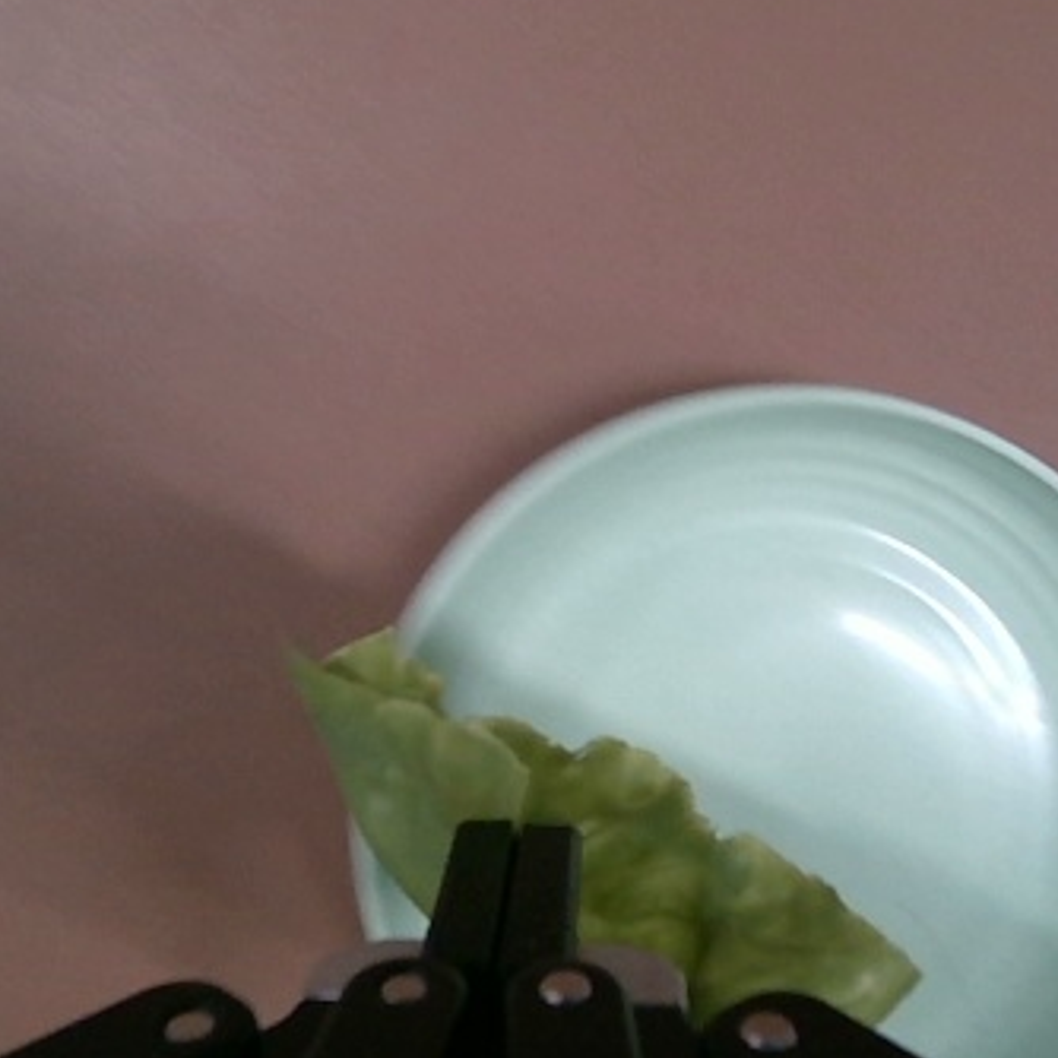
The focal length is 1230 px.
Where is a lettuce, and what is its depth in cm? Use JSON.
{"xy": [647, 841], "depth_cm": 16.5}
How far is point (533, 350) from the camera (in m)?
0.301
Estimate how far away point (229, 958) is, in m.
0.303
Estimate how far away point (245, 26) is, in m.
0.299
